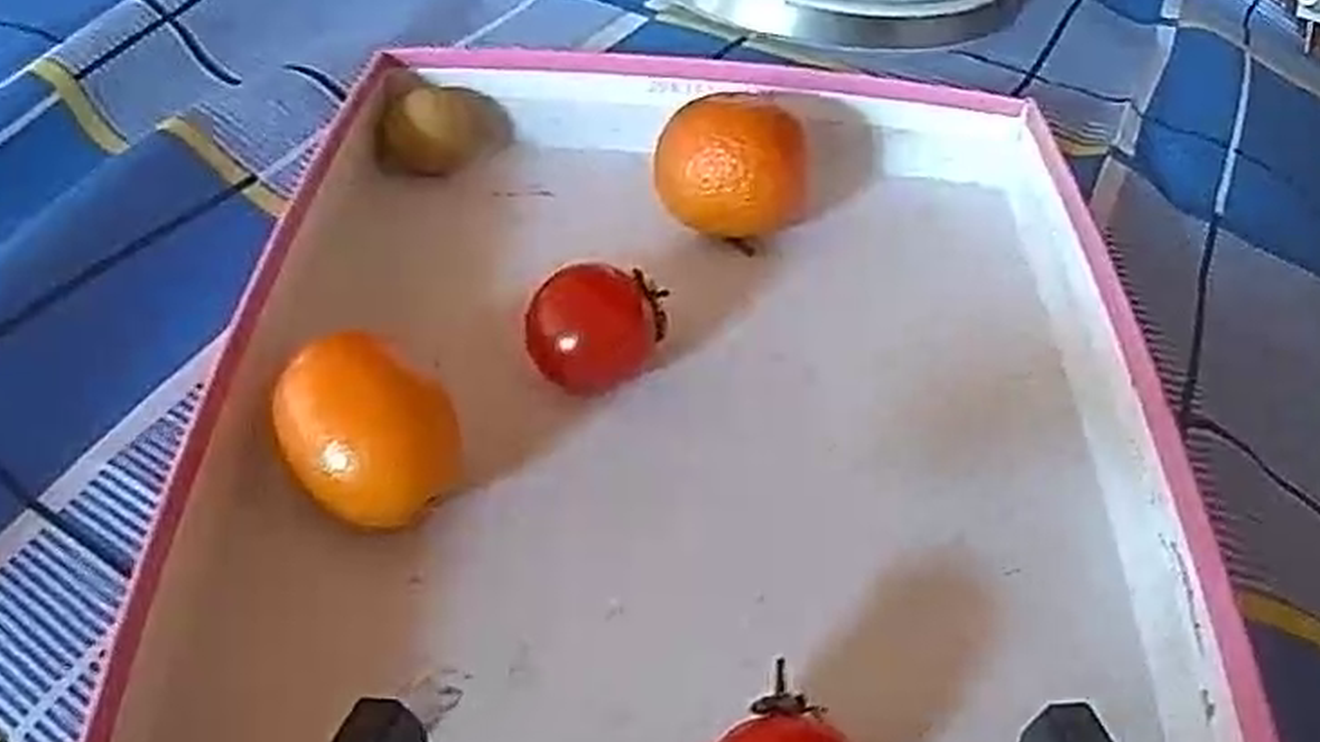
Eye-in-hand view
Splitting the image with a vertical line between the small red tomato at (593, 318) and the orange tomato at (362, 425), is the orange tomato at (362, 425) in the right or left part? left
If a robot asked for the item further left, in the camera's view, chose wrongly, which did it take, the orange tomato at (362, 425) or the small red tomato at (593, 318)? the small red tomato
